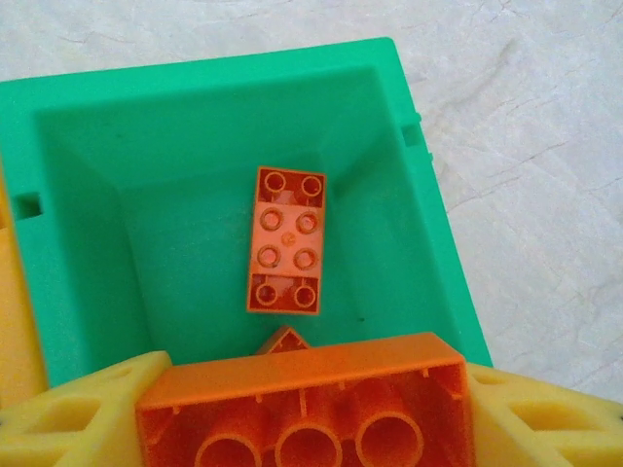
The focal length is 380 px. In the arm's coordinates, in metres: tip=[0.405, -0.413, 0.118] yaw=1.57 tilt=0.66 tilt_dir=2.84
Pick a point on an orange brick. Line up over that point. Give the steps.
Orange brick: pixel (303, 375)
Spot straight below the gripper: (309, 379)
Offset right in the picture ≈ -0.006 m
Offset up in the picture ≈ 0.005 m
Picture right, in the arm's axes = (cos(yaw), sin(yaw)) = (cos(1.57), sin(1.57)) = (0.001, 1.000)
Picture up, in the arm's axes = (-sin(yaw), cos(yaw)) = (-1.000, 0.001)
Move = offset right · picture right + offset up · picture up = -0.006 · (0.001, 1.000) + 0.005 · (-1.000, 0.001) = (-0.005, -0.006) m
Goal = tip + move = (0.405, -0.413) + (-0.005, -0.006) = (0.400, -0.419) m
Distance to move = √((-0.005)² + (-0.006)²) = 0.008 m
Lined up before moving (within 0.02 m)? 0.008 < 0.02, so yes
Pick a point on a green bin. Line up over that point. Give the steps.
Green bin: pixel (195, 83)
Spot straight below the gripper: (309, 379)
Offset right in the picture ≈ -0.030 m
Offset up in the picture ≈ 0.081 m
Picture right, in the arm's axes = (cos(yaw), sin(yaw)) = (cos(1.57), sin(1.57)) = (0.001, 1.000)
Picture up, in the arm's axes = (-sin(yaw), cos(yaw)) = (-1.000, 0.001)
Move = offset right · picture right + offset up · picture up = -0.030 · (0.001, 1.000) + 0.081 · (-1.000, 0.001) = (-0.081, -0.030) m
Goal = tip + move = (0.405, -0.413) + (-0.081, -0.030) = (0.324, -0.443) m
Distance to move = √((-0.081)² + (-0.030)²) = 0.086 m
Lined up before moving (within 0.02 m)? 0.086 ≥ 0.02, so no
